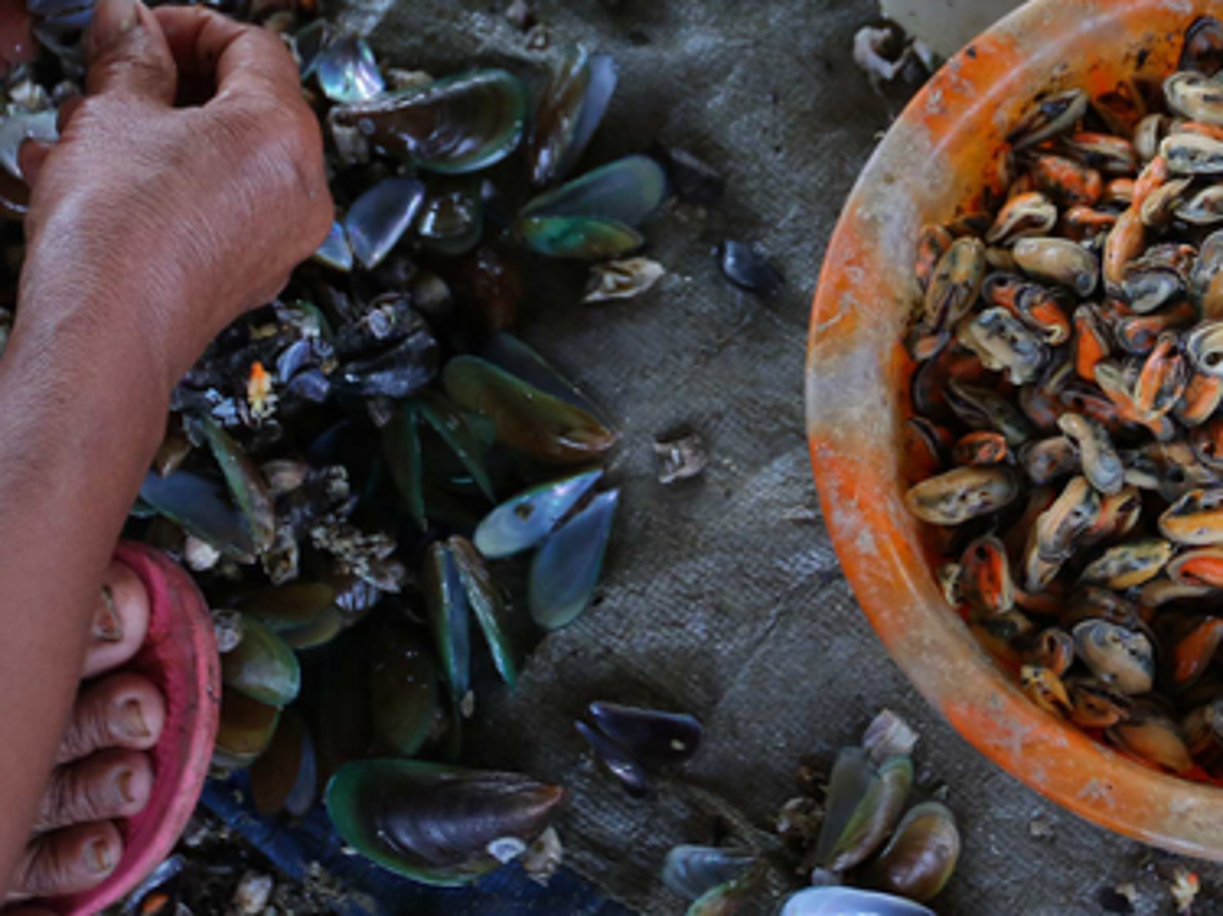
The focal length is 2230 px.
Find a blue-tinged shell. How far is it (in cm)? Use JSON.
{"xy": [438, 816], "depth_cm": 79.2}
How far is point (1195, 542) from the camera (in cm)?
69.8
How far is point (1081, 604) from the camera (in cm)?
71.4
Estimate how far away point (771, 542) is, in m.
0.85
